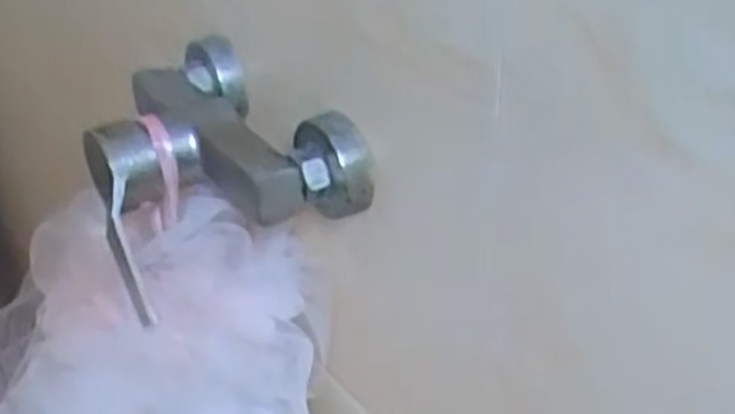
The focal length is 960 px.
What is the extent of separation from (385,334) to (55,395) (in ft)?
0.649

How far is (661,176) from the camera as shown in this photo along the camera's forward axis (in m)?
0.375

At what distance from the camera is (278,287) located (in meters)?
0.598

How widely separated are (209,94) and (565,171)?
0.272 meters

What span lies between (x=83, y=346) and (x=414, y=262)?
0.665 ft

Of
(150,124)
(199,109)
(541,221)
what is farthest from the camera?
(199,109)

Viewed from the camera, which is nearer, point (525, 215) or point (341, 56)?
point (525, 215)

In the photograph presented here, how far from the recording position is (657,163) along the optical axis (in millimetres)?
380

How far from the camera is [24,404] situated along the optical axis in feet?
1.860

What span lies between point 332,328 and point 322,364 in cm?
3.2

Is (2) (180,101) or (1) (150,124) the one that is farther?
(2) (180,101)

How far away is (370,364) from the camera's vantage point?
2.032ft

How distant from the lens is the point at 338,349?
0.625 meters

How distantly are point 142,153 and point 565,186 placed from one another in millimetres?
245

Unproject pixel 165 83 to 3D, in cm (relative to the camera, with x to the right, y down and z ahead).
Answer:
(-13.6, -8.3, 66.5)

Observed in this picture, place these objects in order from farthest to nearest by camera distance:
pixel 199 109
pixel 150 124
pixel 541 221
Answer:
pixel 199 109
pixel 150 124
pixel 541 221

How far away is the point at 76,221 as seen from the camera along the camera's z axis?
613 millimetres

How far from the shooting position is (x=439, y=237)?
1.855ft

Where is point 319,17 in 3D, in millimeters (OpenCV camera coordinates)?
(-28, -112, 575)

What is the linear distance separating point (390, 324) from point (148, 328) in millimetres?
149

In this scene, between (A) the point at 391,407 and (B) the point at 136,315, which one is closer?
(B) the point at 136,315

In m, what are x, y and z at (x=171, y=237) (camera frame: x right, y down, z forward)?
(-0.117, 0.019, 0.586)

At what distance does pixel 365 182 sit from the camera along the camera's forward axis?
54.1cm
